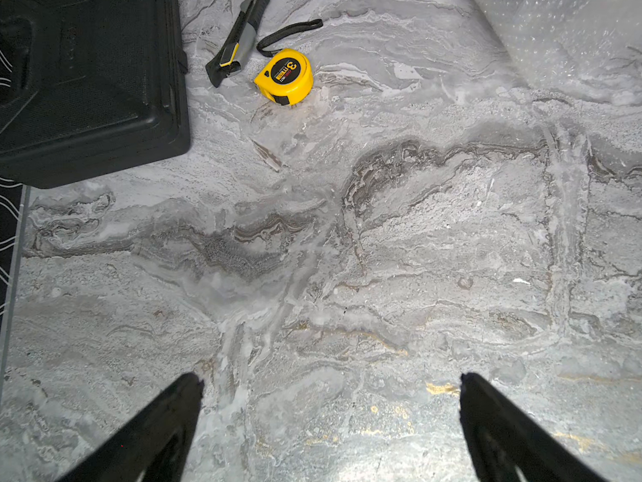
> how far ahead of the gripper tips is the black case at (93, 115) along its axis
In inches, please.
About 9.6 in
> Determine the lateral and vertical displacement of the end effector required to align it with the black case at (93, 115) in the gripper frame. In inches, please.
9.6 in left; 2.4 in up
